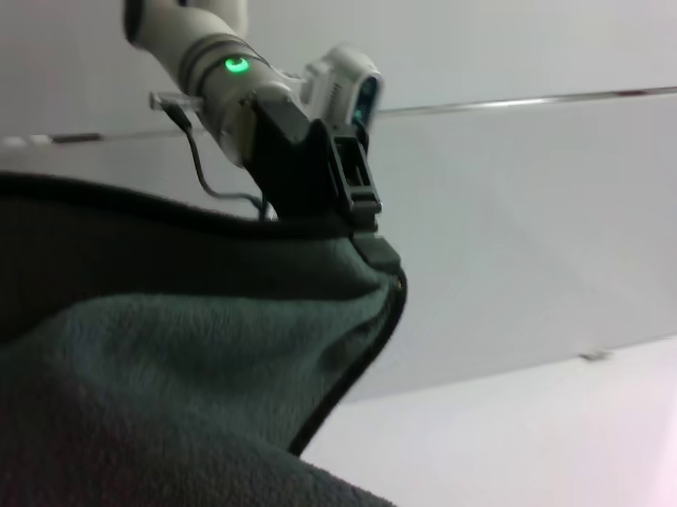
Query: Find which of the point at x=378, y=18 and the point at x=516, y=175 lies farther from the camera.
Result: the point at x=516, y=175
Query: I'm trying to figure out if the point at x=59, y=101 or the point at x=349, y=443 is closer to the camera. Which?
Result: the point at x=59, y=101
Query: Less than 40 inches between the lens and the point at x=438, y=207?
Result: yep
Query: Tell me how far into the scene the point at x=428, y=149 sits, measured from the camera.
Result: around 28 inches
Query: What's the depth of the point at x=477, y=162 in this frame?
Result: around 29 inches
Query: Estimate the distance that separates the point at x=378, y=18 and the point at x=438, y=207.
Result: around 9 inches
